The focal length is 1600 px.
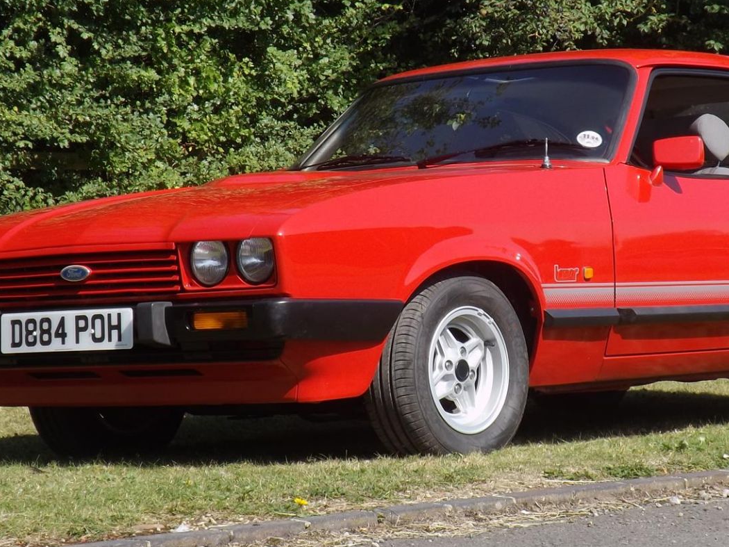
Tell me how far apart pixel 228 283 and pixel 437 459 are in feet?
3.34

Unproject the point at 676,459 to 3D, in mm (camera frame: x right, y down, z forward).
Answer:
(1207, 719, 6144)

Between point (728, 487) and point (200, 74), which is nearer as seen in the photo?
point (728, 487)

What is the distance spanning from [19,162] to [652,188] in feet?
22.4

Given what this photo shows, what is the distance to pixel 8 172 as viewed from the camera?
12.5m

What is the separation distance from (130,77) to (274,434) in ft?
18.5

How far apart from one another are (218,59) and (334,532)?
941 cm

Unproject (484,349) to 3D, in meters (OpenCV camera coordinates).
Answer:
(0.46, 0.30, 6.20)

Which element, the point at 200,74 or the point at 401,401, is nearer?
the point at 401,401

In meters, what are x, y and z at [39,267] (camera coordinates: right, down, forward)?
(-1.21, -0.02, 6.10)

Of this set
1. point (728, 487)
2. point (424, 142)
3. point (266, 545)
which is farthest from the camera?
point (424, 142)

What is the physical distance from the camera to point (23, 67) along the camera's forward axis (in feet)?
41.0

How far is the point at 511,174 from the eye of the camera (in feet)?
20.8

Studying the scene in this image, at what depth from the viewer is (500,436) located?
244 inches

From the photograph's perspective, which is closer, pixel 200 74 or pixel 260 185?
pixel 260 185

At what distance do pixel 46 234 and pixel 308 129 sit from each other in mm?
8392

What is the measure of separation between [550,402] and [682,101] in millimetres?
2416

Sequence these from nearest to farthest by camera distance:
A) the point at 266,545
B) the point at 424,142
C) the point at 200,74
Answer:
the point at 266,545
the point at 424,142
the point at 200,74

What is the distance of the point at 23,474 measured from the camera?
608cm

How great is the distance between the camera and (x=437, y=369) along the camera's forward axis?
6038mm

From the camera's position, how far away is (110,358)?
586 centimetres

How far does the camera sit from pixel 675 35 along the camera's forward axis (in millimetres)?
15590

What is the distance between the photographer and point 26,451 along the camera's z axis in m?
7.19
